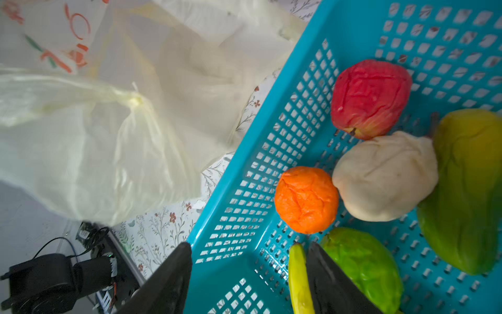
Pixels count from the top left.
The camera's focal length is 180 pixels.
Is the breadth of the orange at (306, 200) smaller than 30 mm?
no
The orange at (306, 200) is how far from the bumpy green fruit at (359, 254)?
6.0 cm
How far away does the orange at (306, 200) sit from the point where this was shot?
18.3 cm
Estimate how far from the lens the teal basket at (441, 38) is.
13.9 cm
